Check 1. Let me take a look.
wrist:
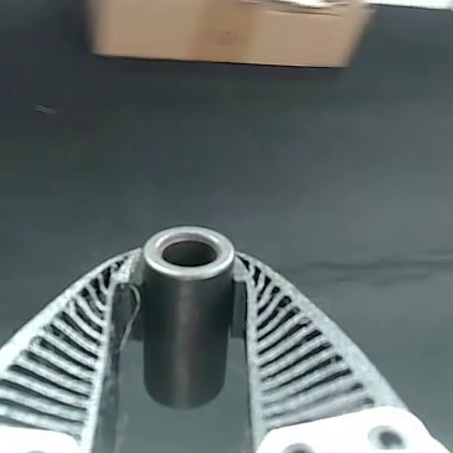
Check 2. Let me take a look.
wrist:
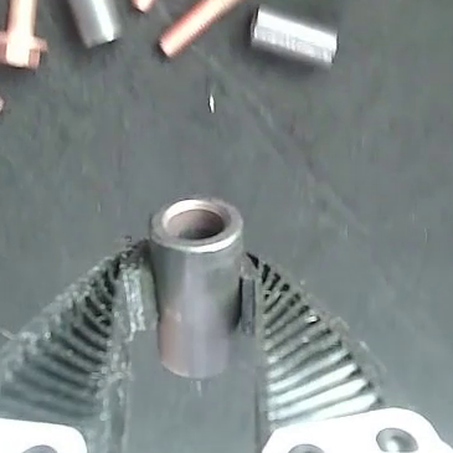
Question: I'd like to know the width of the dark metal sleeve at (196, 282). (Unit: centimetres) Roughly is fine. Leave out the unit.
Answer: 2

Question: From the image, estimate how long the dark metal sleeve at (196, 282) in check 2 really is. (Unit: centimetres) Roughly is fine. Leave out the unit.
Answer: 4

